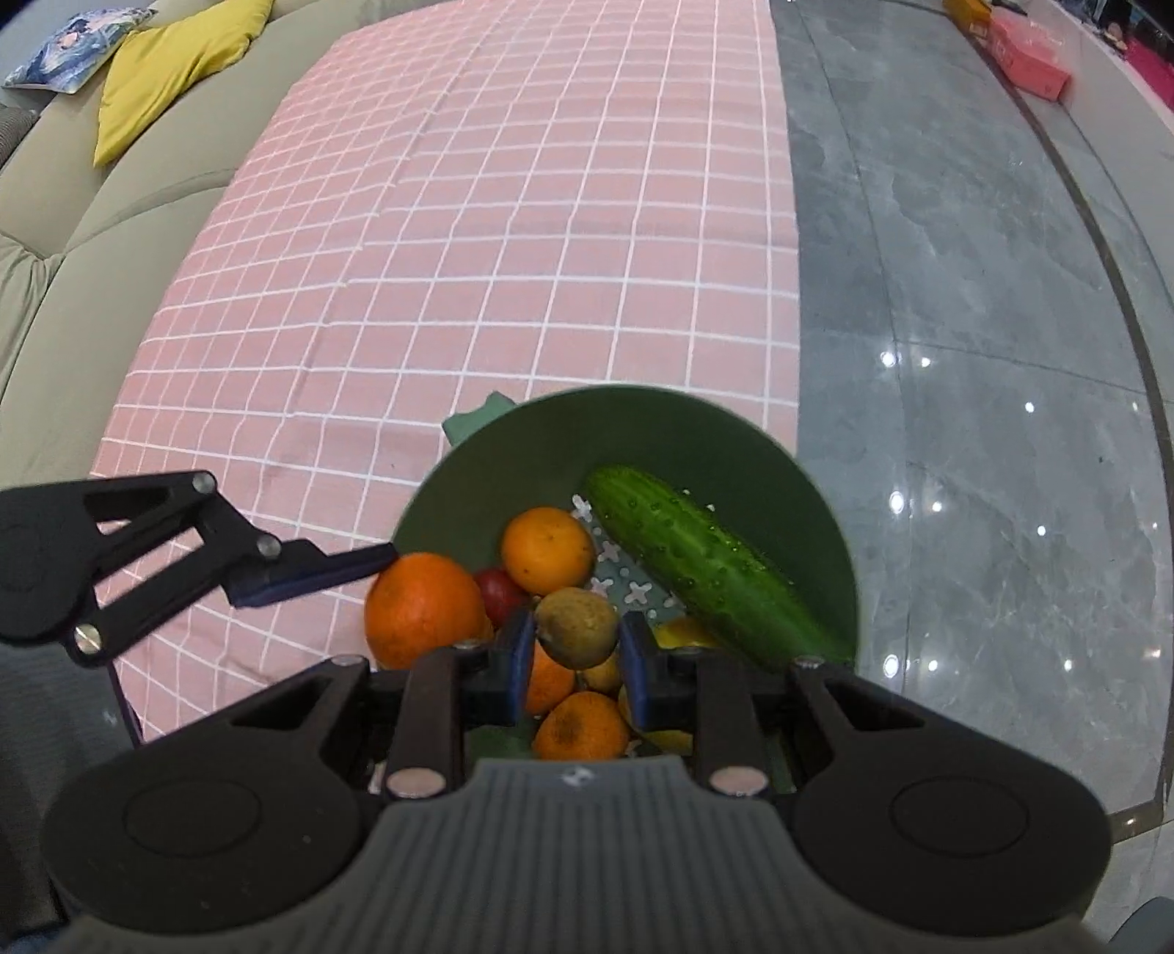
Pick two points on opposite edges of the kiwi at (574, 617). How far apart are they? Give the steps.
Real span ≈ 2.1 cm
Endpoints: (562, 589), (595, 666)
Span in pixels = √((595 - 562)² + (666 - 589)²) = 84 px
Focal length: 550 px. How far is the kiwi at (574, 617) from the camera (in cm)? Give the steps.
Distance from the camera = focal length · real span / span in pixels = 550 · 2.1 / 84 = 13.8 cm
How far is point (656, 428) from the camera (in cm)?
23.4
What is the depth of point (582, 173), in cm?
36.8
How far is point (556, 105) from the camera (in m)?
0.404
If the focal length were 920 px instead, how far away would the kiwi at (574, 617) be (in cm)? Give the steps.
Distance from the camera = focal length · real span / span in pixels = 920 · 2.1 / 84 = 23.0 cm
